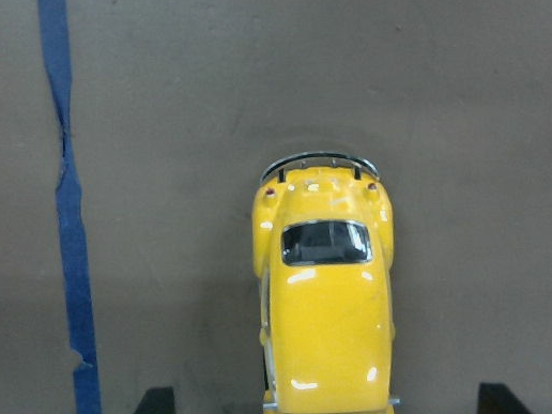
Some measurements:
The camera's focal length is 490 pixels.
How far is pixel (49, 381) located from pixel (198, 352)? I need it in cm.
It's about 6.0 cm.
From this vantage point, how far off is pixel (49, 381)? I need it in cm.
That's 19.6 cm.
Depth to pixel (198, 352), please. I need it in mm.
Maybe 191 mm.
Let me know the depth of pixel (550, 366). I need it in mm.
About 185 mm from the camera.
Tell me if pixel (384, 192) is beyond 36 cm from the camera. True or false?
false
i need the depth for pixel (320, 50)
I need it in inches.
Somewhere near 7.0 in.
